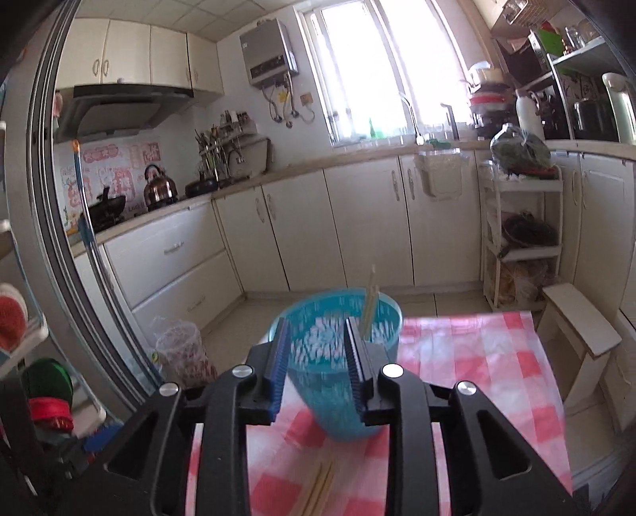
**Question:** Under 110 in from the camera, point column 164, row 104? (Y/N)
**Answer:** Y.

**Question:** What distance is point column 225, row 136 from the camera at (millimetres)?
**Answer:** 1634 mm.

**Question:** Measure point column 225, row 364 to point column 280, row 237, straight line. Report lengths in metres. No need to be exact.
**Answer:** 0.76 m.

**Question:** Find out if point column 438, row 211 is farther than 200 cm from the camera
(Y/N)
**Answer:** N.

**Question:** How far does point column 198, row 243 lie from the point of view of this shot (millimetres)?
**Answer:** 1307 mm.

